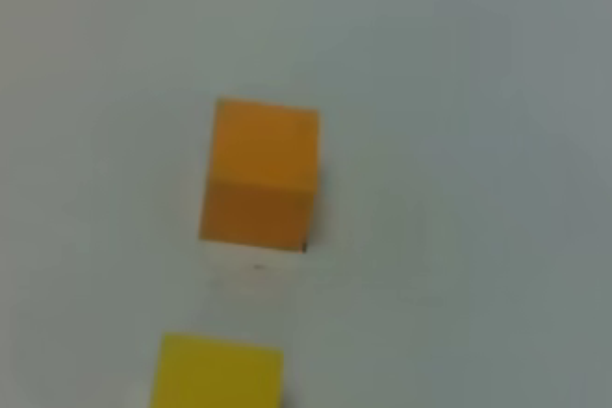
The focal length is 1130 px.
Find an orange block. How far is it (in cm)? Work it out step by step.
Position in the image: (262, 177)
Opposite edges: (253, 246), (271, 104)
Apparent size = √((271 − 253)² + (246 − 104)²) = 143 px
Real size ≈ 5.6 cm
Distance = focal length × real size / apparent size = 1130 × 5.6 / 143 = 44.3 cm
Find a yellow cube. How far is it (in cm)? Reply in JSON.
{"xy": [216, 392], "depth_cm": 36.2}
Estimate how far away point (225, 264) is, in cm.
43.9
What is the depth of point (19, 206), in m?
0.436
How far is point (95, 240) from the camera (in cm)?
43.4
